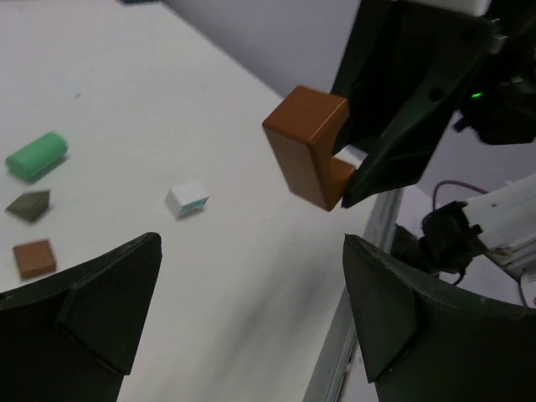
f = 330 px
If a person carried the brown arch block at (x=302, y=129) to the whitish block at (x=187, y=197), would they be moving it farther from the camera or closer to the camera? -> Farther.
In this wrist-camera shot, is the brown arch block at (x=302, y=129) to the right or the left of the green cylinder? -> Right.
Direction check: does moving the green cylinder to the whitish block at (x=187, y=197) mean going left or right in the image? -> Right.
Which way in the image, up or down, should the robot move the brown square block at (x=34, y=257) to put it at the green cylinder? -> Up.
